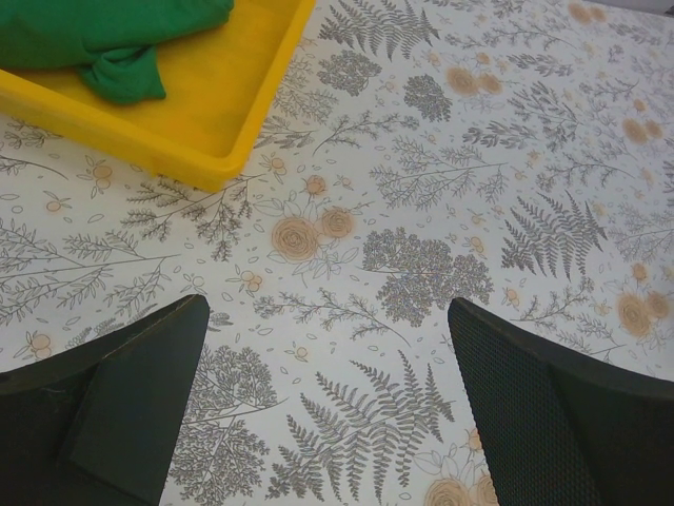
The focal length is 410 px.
In standard image coordinates, is the x value of the yellow tray at [193, 137] less than half the image width?
Answer: Yes
If you stood in front of the camera looking at it, would the green t-shirt at [103, 37] be on your left?
Answer: No
Taking max over x of the image's centre point and the yellow tray at [193, 137], which would be picked, the centre or the object?
Answer: The centre
